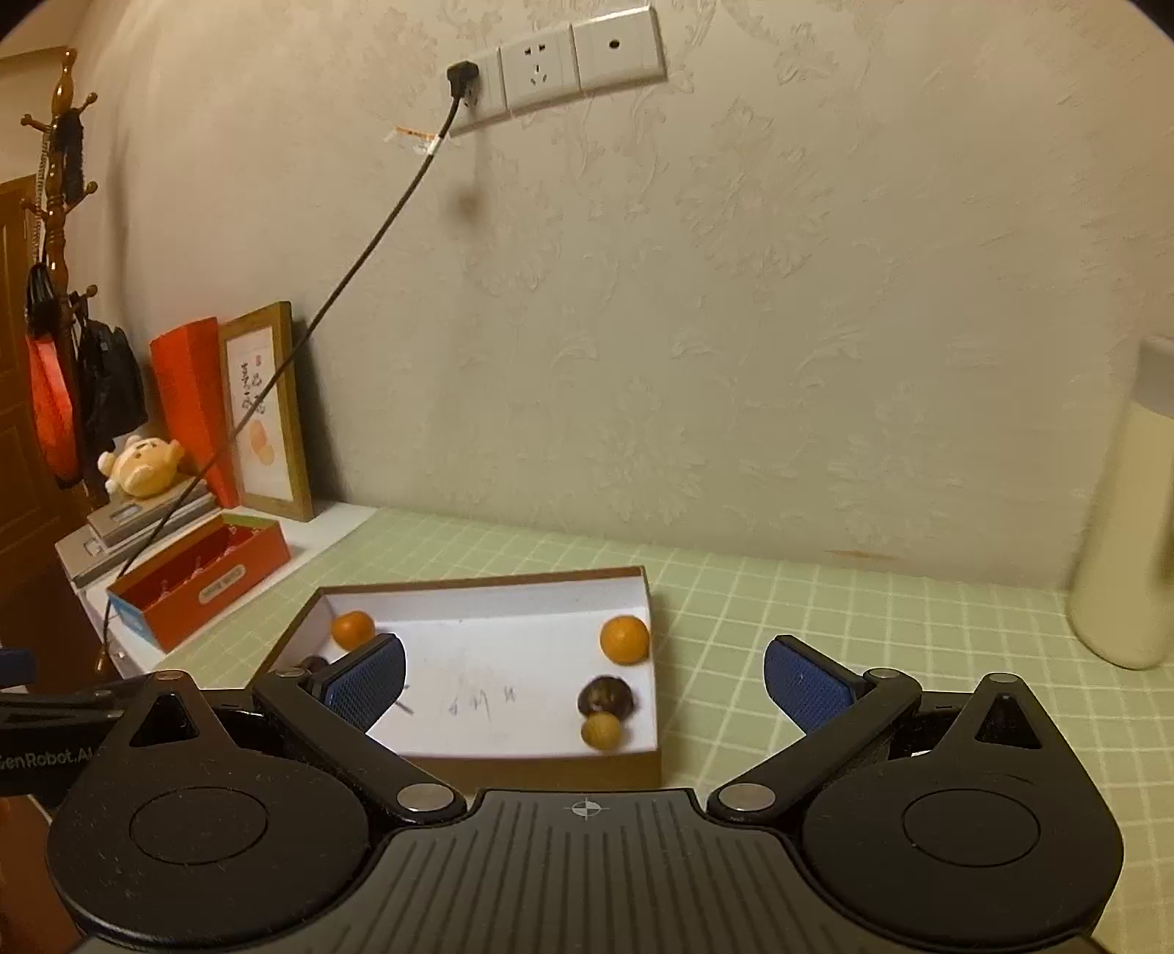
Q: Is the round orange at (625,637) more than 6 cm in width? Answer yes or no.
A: no
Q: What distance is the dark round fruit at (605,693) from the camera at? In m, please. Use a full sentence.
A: The dark round fruit at (605,693) appears at a camera distance of 0.372 m.
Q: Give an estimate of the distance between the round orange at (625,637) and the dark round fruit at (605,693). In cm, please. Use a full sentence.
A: The Euclidean distance from the round orange at (625,637) to the dark round fruit at (605,693) measures 5.8 cm.
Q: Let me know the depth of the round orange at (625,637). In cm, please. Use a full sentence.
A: The distance between the lens and the round orange at (625,637) is 41.9 cm.
